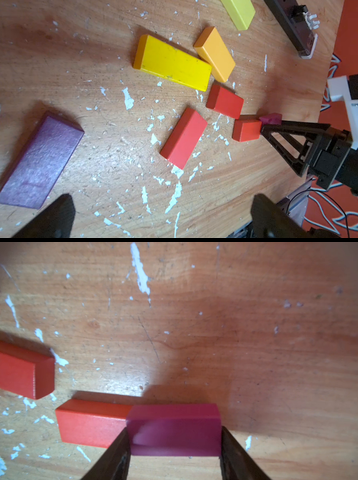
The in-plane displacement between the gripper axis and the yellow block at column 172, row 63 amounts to 0.011 metres to the right and 0.038 metres up.
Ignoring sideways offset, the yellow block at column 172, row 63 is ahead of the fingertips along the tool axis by 0.110 metres.
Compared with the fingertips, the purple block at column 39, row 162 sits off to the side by 0.083 metres to the left.
